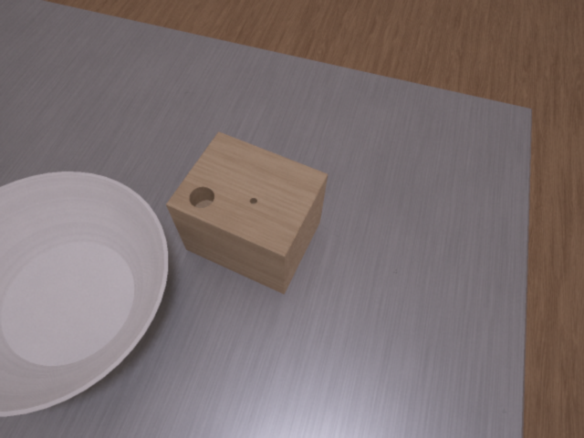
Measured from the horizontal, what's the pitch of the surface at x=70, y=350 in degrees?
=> 0
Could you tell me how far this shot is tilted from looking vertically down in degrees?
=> 29
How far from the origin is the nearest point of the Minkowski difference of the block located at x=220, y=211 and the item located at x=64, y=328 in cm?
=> 0.8
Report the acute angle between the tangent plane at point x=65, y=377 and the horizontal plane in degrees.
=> 54
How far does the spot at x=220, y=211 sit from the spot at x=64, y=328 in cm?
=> 13.1
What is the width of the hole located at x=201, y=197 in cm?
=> 1.5
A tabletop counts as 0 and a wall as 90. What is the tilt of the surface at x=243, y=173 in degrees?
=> 0
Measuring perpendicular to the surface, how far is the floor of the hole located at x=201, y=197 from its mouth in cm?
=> 1.6
